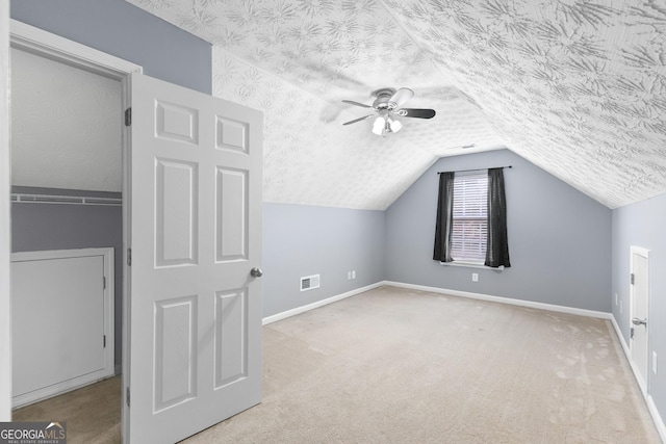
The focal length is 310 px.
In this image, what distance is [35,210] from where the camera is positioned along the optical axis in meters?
2.15

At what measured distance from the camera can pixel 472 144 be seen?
4508 mm

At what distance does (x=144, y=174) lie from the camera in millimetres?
1628

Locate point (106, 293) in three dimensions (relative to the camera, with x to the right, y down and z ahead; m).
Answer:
(-1.78, 0.56, 2.45)

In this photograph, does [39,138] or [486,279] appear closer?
[39,138]

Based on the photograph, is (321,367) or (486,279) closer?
(321,367)

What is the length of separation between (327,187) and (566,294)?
3.65m

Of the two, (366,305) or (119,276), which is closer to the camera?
(119,276)

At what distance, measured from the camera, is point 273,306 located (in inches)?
152

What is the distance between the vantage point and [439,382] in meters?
2.44

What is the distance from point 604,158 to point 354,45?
5.58 ft

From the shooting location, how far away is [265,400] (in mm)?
2160

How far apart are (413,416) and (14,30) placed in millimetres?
2902

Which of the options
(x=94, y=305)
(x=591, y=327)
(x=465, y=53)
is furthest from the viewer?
(x=591, y=327)

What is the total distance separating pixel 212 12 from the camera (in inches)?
72.8

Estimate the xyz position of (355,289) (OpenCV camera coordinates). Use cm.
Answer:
(38, 115, 530)

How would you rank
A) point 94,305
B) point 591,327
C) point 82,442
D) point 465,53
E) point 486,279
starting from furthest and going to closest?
point 486,279, point 591,327, point 94,305, point 82,442, point 465,53

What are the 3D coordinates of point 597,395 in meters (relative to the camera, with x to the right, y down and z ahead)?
(1.92, 1.26, 2.26)

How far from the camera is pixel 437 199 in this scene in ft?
17.7

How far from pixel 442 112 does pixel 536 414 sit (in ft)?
9.11

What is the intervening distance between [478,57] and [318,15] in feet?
3.20

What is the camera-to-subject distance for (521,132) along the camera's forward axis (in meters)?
2.53

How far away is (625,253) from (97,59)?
455 centimetres
